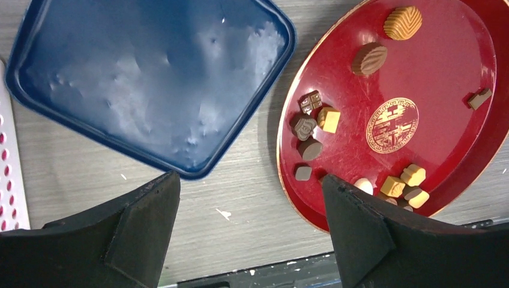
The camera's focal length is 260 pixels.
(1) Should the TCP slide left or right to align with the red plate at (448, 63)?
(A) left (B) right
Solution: (B)
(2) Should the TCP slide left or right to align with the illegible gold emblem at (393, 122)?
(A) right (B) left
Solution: (A)
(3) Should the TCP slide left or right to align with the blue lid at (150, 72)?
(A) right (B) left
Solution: (B)
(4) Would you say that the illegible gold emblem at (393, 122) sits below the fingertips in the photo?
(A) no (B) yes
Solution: (A)
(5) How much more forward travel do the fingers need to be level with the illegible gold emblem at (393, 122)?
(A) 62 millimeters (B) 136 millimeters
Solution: (B)
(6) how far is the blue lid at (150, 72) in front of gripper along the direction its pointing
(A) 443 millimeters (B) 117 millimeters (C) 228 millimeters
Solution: (B)
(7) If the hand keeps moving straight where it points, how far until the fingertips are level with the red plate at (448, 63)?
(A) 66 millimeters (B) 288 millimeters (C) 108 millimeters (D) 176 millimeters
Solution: (D)
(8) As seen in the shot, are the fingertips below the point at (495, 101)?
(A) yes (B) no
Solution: (A)
